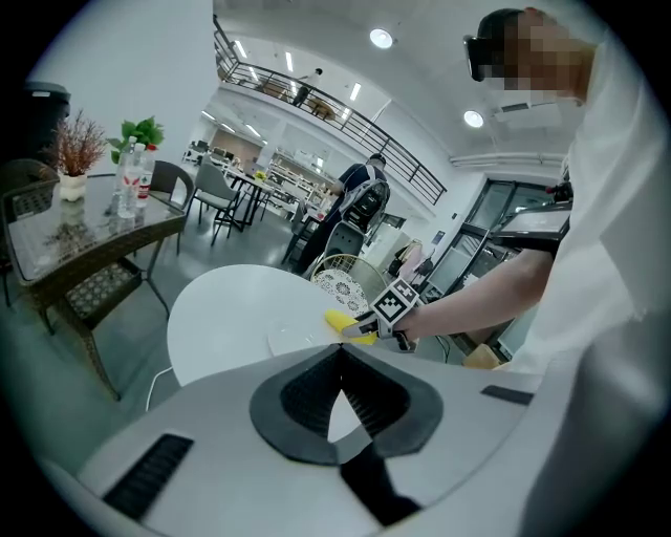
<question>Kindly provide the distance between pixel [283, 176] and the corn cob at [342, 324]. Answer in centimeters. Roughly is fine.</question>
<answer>492 cm.</answer>
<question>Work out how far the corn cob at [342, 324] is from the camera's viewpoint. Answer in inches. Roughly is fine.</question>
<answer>17 in.</answer>
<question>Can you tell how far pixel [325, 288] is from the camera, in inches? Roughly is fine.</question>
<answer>36 in.</answer>
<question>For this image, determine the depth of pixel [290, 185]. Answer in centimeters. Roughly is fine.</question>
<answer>431 cm.</answer>
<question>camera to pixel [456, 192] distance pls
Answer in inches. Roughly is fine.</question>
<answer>165 in.</answer>
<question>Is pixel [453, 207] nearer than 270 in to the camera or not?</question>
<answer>Yes.</answer>
